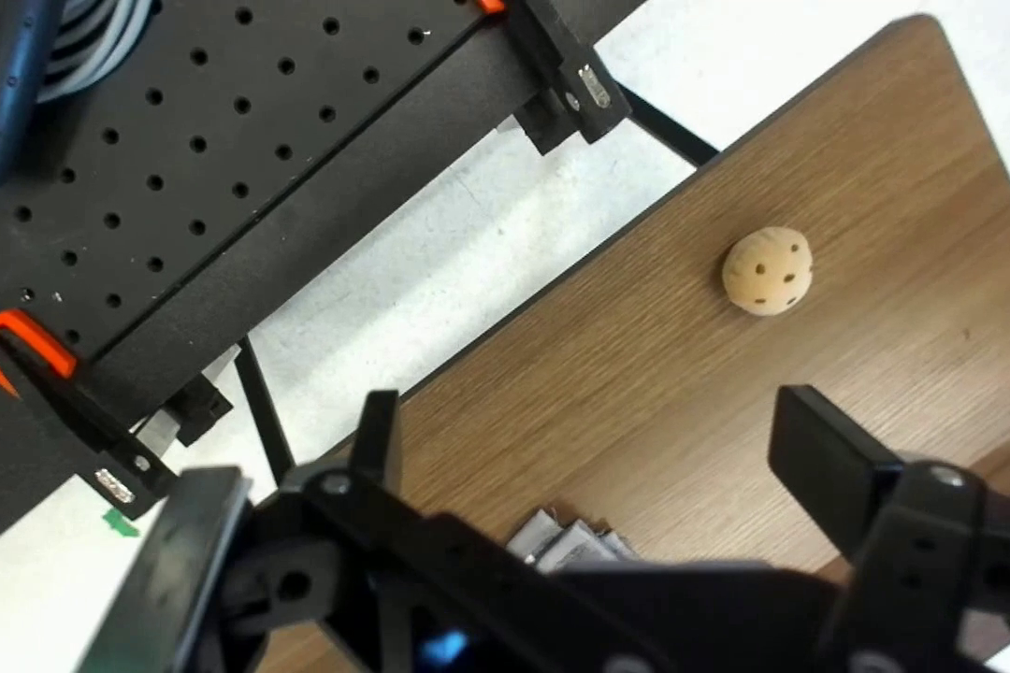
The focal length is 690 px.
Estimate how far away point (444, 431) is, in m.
0.425
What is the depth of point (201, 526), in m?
0.101
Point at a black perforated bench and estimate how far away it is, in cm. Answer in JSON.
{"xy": [157, 178], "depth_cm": 30.3}
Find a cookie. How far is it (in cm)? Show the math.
Pixel: (769, 272)
Edge pixels: (766, 227), (766, 316)
Span in pixels = 316 − 227 = 89 px
Actual span ≈ 5.1 cm
Depth = focal length × actual span ÷ span in pixels = 690 × 5.1 ÷ 89 = 39.5 cm
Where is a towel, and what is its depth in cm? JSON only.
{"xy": [572, 545], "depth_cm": 43.9}
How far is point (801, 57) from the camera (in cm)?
112.7
